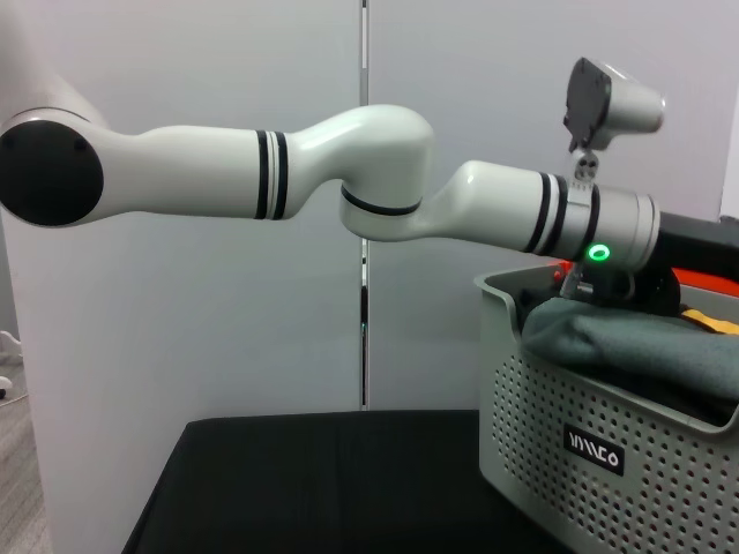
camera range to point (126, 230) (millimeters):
725
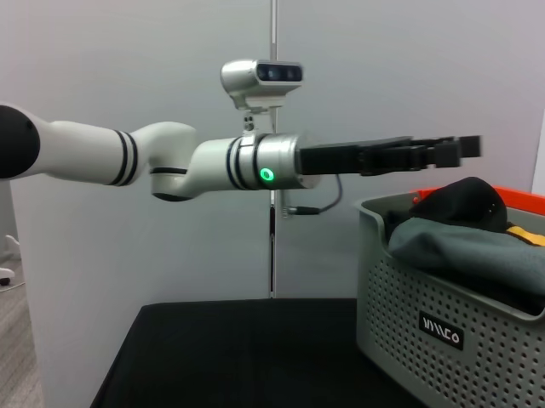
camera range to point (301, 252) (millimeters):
773
